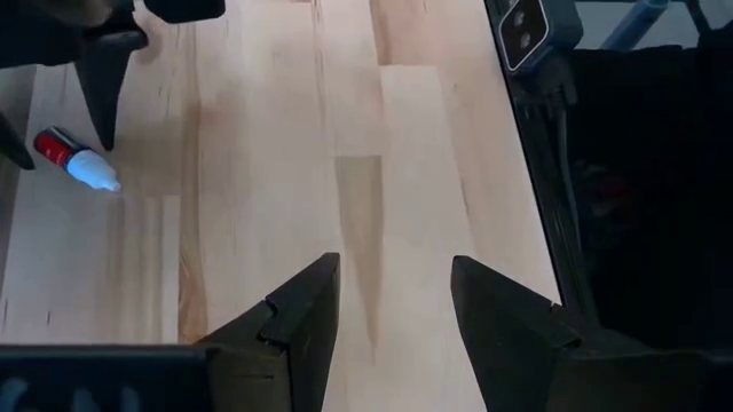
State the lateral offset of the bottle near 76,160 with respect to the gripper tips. left by 6.9 in
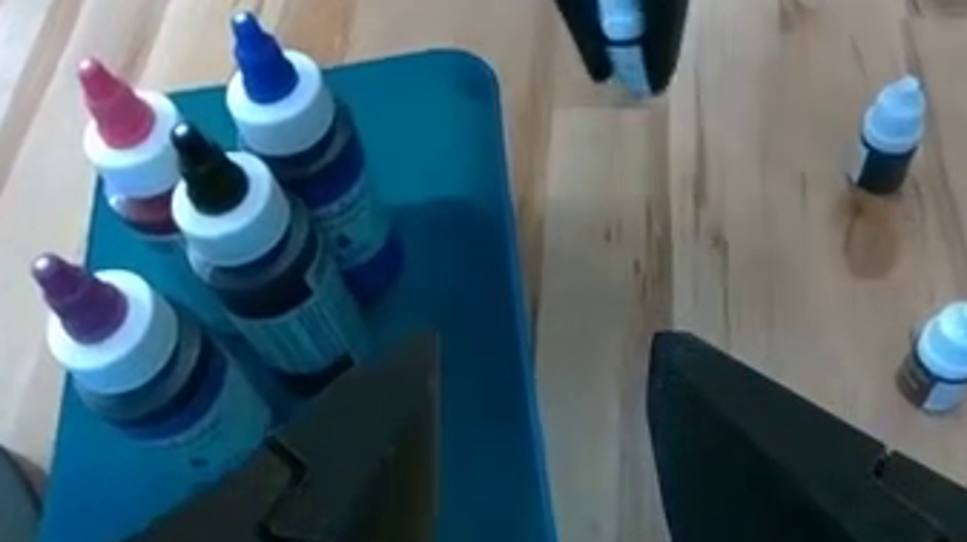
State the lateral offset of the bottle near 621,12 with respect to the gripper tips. right by 1.3 in
